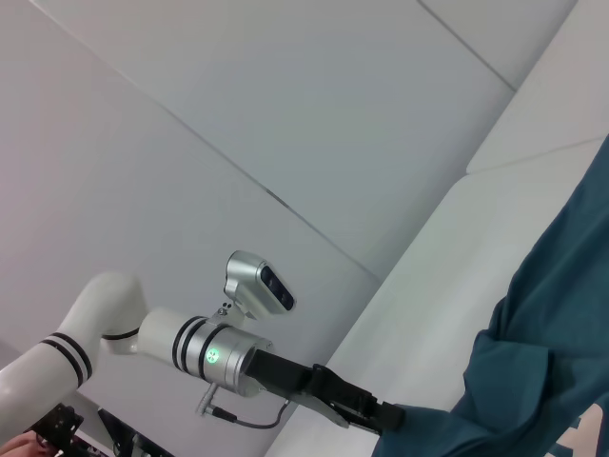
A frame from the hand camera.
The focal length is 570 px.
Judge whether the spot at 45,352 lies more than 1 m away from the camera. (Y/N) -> N
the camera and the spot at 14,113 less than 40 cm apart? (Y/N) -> N
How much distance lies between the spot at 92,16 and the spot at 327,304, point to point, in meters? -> 0.558 m
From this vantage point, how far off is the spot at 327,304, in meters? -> 0.951 m
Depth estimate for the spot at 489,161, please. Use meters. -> 0.865 m
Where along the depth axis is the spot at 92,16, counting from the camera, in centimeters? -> 83.0 cm
